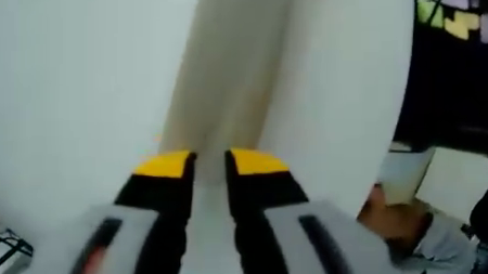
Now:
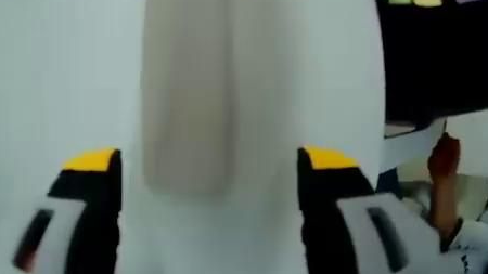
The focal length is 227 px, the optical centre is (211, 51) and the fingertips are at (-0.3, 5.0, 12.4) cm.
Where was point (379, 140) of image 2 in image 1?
[383, 155]
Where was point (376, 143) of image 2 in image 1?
[380, 158]
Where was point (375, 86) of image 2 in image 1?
[393, 103]
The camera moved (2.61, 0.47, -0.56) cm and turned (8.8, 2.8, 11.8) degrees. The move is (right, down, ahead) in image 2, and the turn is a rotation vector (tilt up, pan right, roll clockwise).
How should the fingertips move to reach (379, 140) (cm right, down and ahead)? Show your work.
Same point in image 1: (383, 155)
Lens distortion: too large to triangulate
Estimated depth: about 14.5 cm
Right of the camera: about 14.5 cm
Down from the camera: about 7.7 cm
Offset = (right, down, depth) - fingertips = (14.5, 7.7, 14.5) - (-0.3, 5.0, 12.4) = (14.8, 2.7, 2.1) cm
Is that point where the fingertips would close? no
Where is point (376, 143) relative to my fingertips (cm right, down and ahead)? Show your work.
Same point in image 1: (380, 158)
Lens distortion: too large to triangulate
Estimated depth: about 14.4 cm
Right of the camera: about 14.2 cm
Down from the camera: about 7.9 cm
Offset = (right, down, depth) - fingertips = (14.2, 7.9, 14.4) - (-0.3, 5.0, 12.4) = (14.5, 2.9, 2.0) cm
Is that point where the fingertips would close? no
